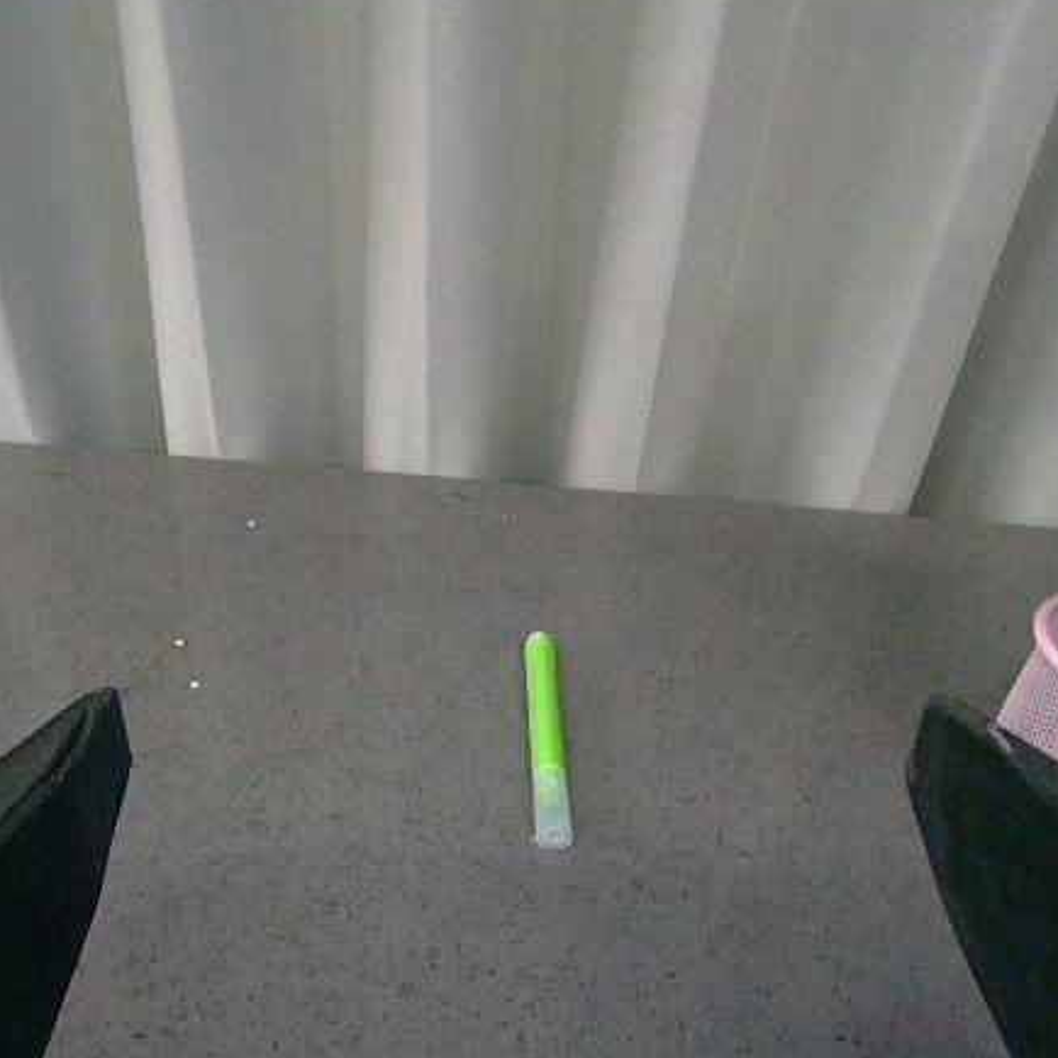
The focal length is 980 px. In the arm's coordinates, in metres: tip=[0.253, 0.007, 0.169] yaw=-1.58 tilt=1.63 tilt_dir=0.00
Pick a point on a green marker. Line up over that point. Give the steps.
Green marker: at (549, 771)
Going straight down, the gripper lands: below the image
Gap right in the image ≈ 0.056 m
Gap up in the image ≈ 0.264 m
Image right, in the arm's axes = (cos(yaw), sin(yaw)) = (cos(-1.58), sin(-1.58)) = (-0.009, -1.000)
Image up, in the arm's axes = (-sin(yaw), cos(yaw)) = (1.000, -0.009)
Move = gap right × image right + gap up × image up = 0.056 × (-0.009, -1.000) + 0.264 × (1.000, -0.009) = (0.263, -0.058) m
Target = tip + move = (0.253, 0.007) + (0.263, -0.058) = (0.516, -0.051) m
Distance to move = √(0.263² + (-0.058)²) = 0.269 m
Lined up already (within 0.02 m)? 0.269 ≥ 0.02, so no
